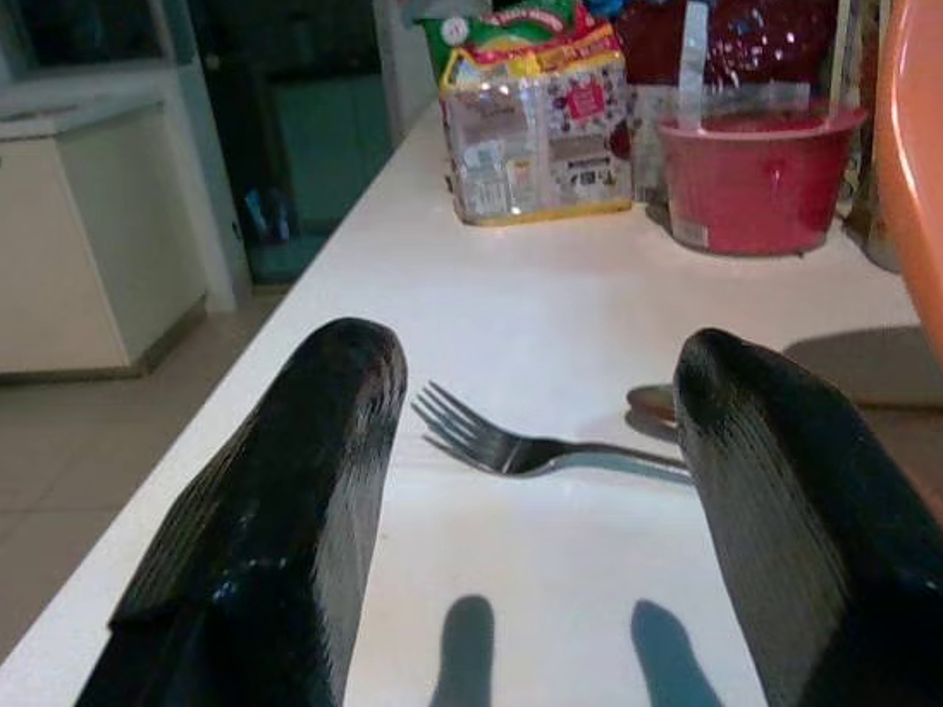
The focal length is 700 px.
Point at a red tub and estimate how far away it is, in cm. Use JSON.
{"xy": [752, 178], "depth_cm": 42.8}
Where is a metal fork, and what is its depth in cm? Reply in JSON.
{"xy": [467, 436], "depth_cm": 28.0}
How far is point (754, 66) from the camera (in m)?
0.51
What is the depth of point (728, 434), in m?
0.09
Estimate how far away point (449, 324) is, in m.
0.40
